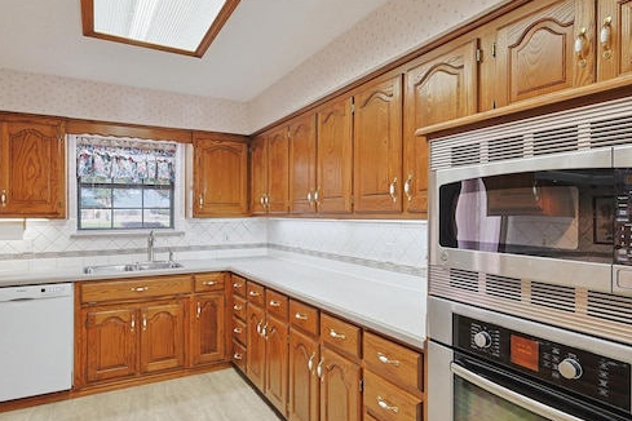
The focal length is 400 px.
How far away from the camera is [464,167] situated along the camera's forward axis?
4.51ft

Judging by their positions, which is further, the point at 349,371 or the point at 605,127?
the point at 349,371

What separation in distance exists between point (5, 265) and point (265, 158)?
7.99 feet

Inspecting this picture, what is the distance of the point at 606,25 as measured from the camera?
4.39 ft

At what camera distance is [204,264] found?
3850 millimetres

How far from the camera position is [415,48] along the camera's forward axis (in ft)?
6.80

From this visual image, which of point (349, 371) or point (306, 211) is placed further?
point (306, 211)

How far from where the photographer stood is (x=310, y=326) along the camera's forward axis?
2.33 m

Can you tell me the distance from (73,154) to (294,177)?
6.79 feet

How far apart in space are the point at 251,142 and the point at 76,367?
258 centimetres

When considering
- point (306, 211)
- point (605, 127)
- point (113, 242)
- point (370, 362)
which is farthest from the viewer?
point (113, 242)

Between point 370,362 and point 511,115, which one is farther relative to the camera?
point 370,362

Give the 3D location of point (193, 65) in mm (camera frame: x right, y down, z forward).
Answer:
(-975, -1148, 3154)

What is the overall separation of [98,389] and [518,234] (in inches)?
132

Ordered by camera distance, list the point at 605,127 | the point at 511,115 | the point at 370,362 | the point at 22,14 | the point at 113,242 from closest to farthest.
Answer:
the point at 605,127
the point at 511,115
the point at 370,362
the point at 22,14
the point at 113,242

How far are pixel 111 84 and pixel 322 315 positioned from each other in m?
2.91

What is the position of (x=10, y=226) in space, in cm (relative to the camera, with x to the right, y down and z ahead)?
(-257, 14, 326)

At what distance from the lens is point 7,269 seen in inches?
129

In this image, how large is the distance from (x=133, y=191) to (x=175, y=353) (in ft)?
5.31

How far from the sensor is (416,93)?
2.09 meters

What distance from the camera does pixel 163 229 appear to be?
401 centimetres

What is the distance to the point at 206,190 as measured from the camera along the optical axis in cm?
398

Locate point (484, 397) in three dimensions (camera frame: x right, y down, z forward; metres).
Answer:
(0.54, 0.60, 1.33)
